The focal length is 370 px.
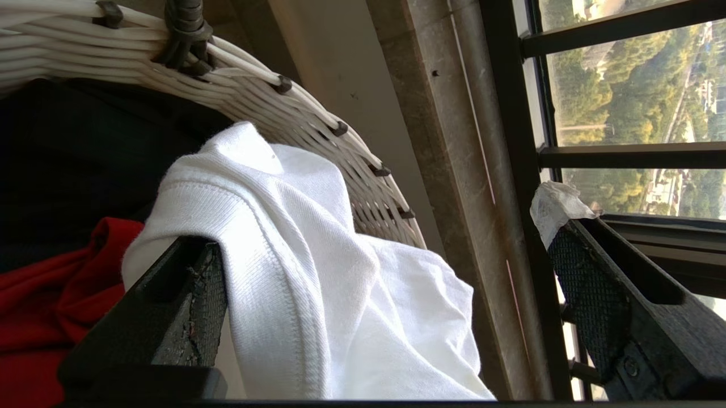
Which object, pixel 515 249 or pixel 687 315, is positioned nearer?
pixel 687 315

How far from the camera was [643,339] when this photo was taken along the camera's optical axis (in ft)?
0.236

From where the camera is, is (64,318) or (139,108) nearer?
(64,318)

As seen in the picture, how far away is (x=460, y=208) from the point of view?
1.365 feet

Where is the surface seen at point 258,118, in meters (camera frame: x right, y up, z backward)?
(-0.059, 0.048, -0.202)

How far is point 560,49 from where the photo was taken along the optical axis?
357mm

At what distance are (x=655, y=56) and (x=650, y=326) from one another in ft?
1.337

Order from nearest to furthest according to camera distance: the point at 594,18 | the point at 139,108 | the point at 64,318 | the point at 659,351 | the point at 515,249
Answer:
the point at 659,351 < the point at 64,318 < the point at 139,108 < the point at 594,18 < the point at 515,249

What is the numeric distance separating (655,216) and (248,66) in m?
0.514

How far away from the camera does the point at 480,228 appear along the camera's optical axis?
43.9 centimetres

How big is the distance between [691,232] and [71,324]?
22.20 inches

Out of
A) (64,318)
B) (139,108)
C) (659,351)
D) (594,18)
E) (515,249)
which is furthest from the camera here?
(515,249)

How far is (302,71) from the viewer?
1.538ft

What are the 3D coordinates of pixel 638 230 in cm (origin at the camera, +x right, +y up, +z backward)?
(34.0, -3.2, -45.4)

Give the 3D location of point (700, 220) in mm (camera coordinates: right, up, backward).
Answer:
(396, -18, -431)

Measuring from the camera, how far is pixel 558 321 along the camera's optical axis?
0.535m

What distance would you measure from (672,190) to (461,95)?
0.938 feet

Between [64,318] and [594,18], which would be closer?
[64,318]

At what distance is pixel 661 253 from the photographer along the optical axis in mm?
421

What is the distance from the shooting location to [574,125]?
43.5 centimetres

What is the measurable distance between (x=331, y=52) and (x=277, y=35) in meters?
0.092

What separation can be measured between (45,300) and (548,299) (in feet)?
1.807

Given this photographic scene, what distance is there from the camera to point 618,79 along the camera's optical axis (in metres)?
0.391
